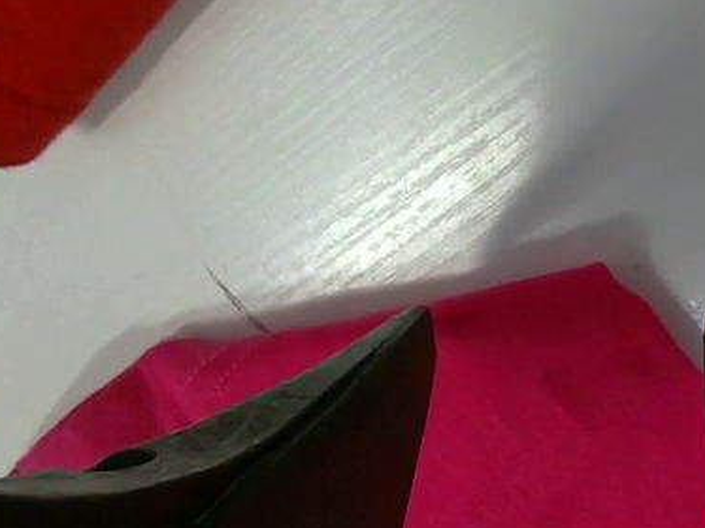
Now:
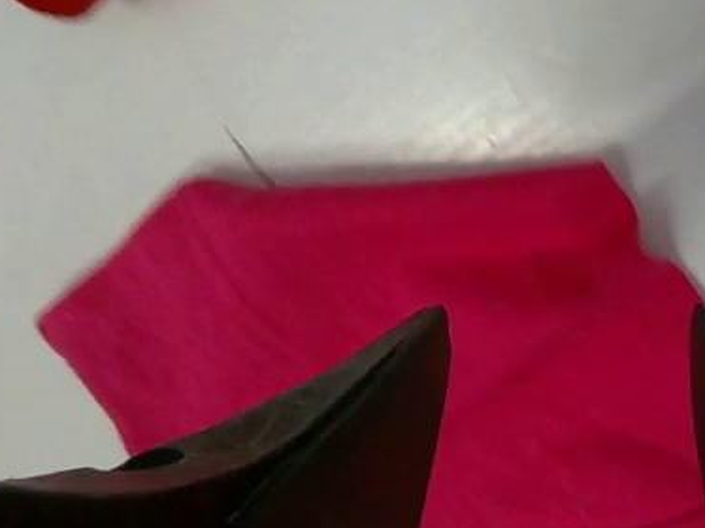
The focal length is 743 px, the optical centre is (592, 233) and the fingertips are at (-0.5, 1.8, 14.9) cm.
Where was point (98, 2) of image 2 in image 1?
[51, 144]
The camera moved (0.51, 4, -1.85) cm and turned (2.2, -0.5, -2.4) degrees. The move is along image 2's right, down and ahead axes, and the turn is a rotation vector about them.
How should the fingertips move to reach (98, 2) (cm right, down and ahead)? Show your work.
In image 1: (51, 144)
Lens distortion: small
Corrected for the turn = (51, 144) rotated by (-2.2, 0.5, 2.4) degrees = (67, 151)
Parallax in y = 151 - 2 = 149 px
Pixels from centre = 151 - 233 = -82 px
Depth = (focal length * move down - pixels from centre * move ahead) / parallax = (743 * 4 - (-82) * (-1.85)) / 149 = (2972 - 151.7) / 149 = 2820.3 / 149 = 18.9 cm
Right of the camera: about -12.7 cm
Down from the camera: about -6.0 cm
From the fingertips = (right, down, depth) - fingertips = (-12.7, -6.0, 18.9) - (-0.5, 1.8, 14.9) = (-12.2, -7.8, 4.0) cm
Is that point where the fingertips would close? no
